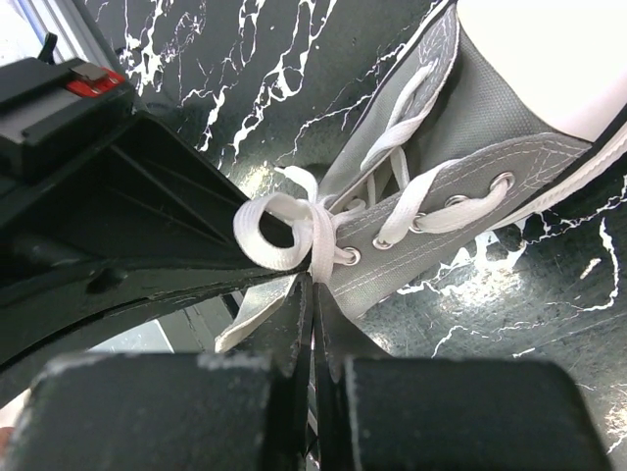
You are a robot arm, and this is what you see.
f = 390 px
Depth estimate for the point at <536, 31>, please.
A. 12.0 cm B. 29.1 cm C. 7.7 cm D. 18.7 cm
A. 12.0 cm

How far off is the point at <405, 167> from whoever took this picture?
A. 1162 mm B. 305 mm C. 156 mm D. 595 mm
C. 156 mm

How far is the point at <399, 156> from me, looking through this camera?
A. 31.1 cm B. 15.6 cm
B. 15.6 cm

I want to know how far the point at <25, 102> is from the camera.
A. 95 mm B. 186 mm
A. 95 mm

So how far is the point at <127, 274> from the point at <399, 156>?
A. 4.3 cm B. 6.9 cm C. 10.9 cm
C. 10.9 cm

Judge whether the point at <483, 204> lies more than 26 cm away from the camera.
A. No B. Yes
A. No

